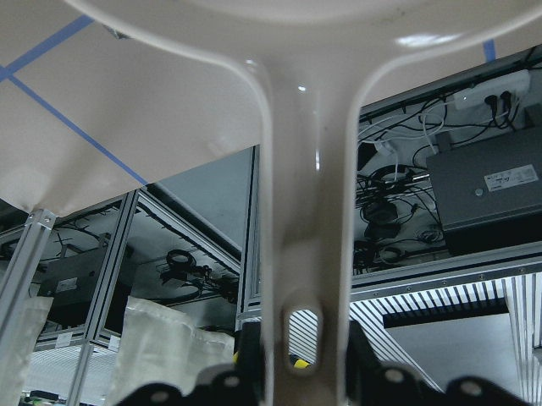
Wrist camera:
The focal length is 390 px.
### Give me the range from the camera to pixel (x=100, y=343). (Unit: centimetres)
139.2 cm

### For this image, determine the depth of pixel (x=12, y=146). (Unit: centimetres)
53.3 cm

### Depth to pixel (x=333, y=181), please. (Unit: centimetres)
12.3 cm

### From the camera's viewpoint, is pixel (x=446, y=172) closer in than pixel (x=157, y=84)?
no

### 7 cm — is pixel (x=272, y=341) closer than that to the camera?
no

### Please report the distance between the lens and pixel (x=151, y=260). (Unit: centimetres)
227.7 cm

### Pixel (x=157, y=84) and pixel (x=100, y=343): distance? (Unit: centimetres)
123.6 cm

